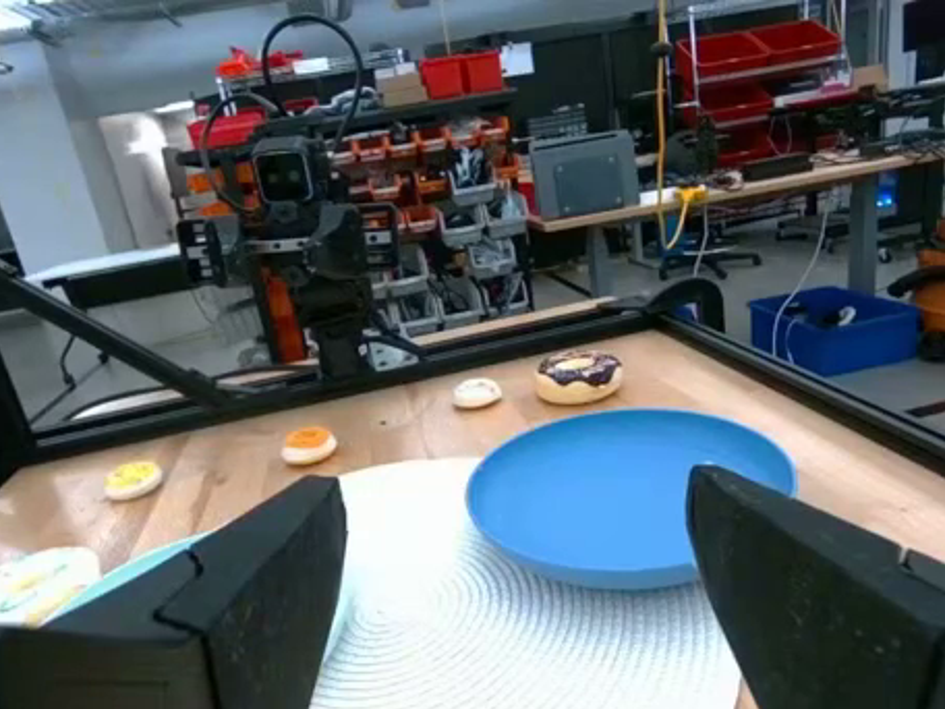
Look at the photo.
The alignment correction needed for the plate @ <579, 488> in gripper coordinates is 73 millimetres right and 172 millimetres down.
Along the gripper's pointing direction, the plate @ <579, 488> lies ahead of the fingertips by 300 millimetres.
